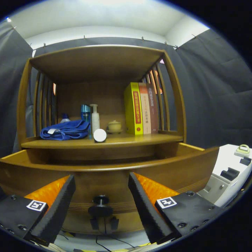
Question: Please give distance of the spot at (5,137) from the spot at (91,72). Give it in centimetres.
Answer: Approx. 83.4 centimetres

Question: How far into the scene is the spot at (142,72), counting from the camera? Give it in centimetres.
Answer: Approx. 56.0 centimetres

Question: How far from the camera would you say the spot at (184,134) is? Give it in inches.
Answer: Approx. 12.1 inches

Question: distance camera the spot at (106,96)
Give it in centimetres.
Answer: Approx. 64.2 centimetres

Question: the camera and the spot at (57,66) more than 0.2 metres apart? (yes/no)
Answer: Yes

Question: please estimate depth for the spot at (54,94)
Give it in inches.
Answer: Approx. 22.1 inches

